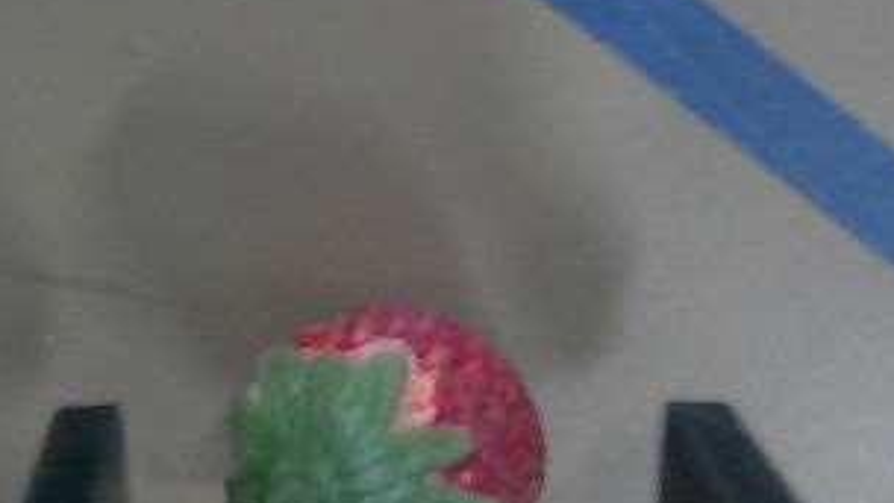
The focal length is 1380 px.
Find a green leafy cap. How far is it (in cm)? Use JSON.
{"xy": [339, 498], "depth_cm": 13.3}
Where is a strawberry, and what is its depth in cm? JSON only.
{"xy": [383, 433], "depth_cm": 13.3}
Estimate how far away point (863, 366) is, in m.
0.159
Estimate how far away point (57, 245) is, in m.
0.151
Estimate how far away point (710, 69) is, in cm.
14.3
